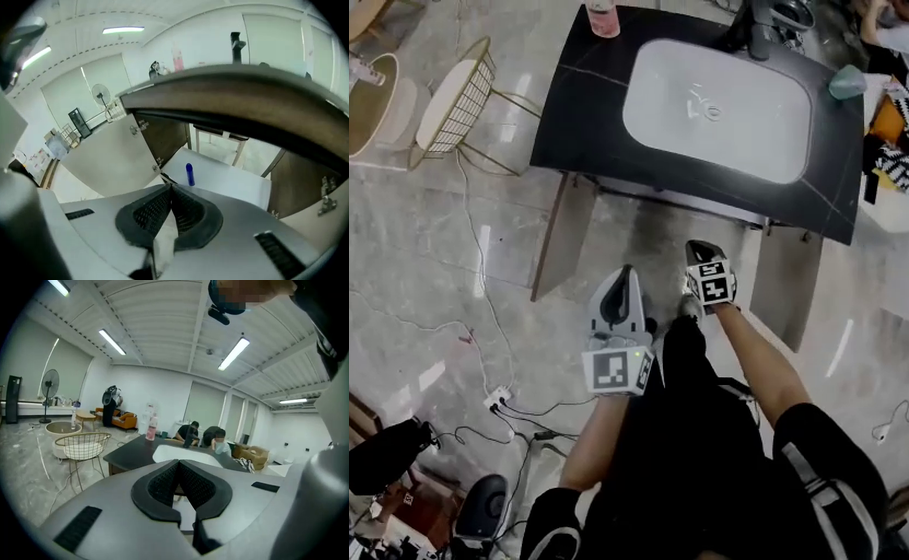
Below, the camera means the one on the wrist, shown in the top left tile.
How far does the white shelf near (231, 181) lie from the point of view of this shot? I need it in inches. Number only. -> 18
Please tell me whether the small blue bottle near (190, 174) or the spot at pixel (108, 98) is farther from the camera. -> spot at pixel (108, 98)
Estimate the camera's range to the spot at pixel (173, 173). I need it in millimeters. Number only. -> 589
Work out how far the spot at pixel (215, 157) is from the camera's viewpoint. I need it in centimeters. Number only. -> 91
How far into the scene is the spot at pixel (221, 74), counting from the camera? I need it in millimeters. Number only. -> 90
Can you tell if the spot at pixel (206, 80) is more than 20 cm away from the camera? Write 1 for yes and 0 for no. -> 0
